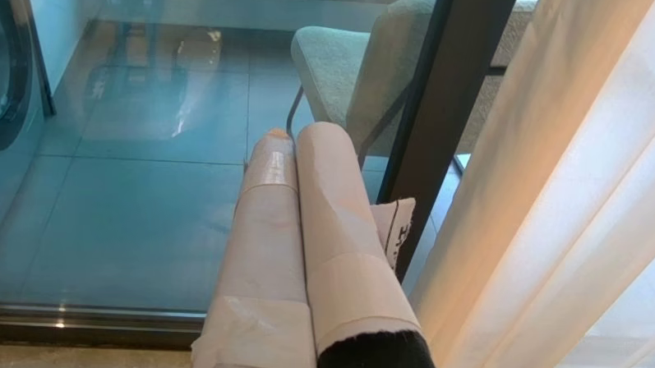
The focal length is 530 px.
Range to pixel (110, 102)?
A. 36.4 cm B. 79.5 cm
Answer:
B. 79.5 cm
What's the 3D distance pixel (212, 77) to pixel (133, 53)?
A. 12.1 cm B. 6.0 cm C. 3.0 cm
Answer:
A. 12.1 cm
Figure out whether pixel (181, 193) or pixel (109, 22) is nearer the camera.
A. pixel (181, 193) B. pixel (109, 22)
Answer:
B. pixel (109, 22)
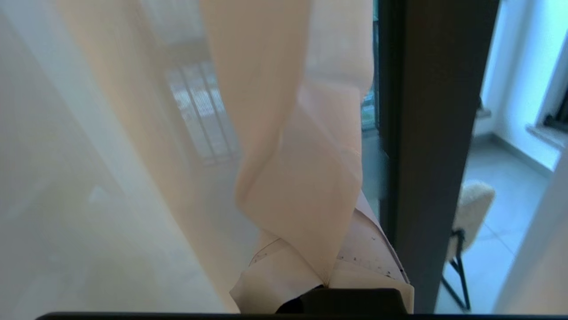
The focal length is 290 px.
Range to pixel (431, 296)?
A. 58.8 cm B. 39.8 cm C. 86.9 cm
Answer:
B. 39.8 cm
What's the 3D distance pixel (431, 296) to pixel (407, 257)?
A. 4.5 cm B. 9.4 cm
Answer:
B. 9.4 cm
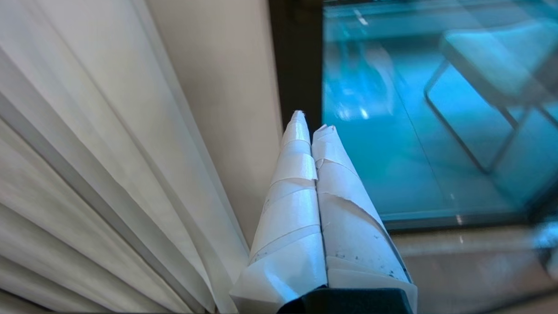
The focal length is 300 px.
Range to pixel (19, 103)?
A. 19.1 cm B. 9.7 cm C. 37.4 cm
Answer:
C. 37.4 cm
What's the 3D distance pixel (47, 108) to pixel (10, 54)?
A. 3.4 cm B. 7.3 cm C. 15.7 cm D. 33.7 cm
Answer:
B. 7.3 cm
